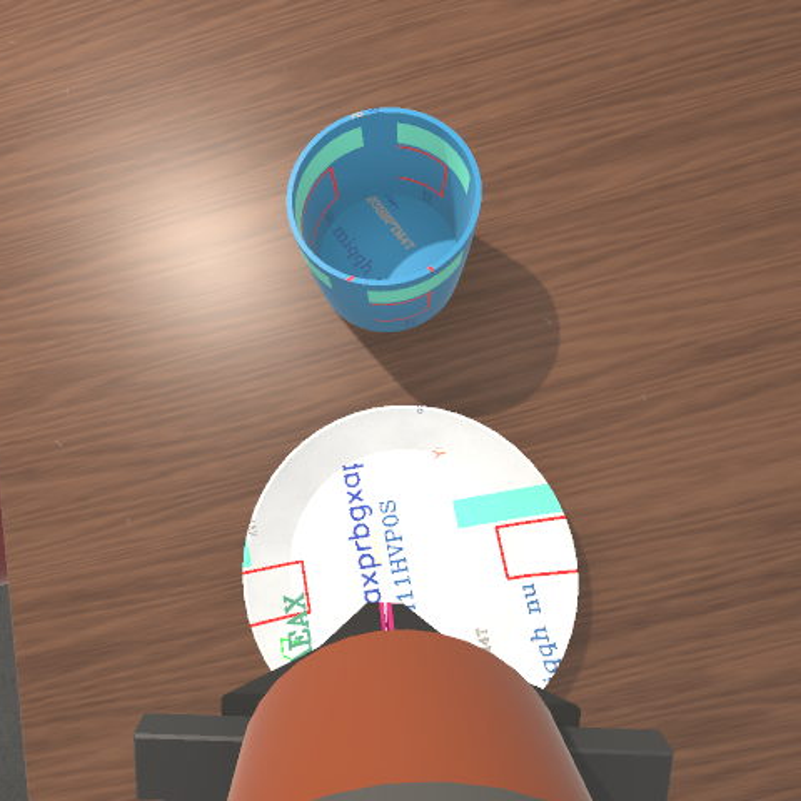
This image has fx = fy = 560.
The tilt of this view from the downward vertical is 11°.
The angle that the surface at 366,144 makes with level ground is 89°.
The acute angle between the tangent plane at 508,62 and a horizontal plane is 0°.
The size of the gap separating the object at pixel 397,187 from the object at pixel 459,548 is 40 millimetres.
